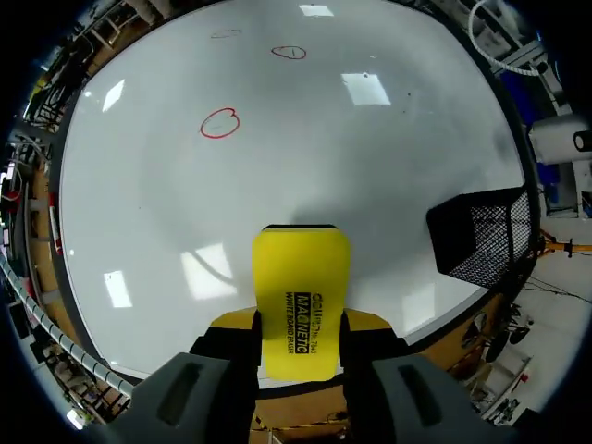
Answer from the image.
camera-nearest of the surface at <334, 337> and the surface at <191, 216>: the surface at <334, 337>
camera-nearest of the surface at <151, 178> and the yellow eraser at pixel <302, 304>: the yellow eraser at pixel <302, 304>
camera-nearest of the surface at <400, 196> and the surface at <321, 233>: the surface at <321, 233>
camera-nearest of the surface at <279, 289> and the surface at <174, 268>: the surface at <279, 289>
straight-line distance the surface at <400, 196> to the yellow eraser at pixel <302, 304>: 13.4 centimeters
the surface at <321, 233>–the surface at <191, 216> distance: 12.2 centimeters
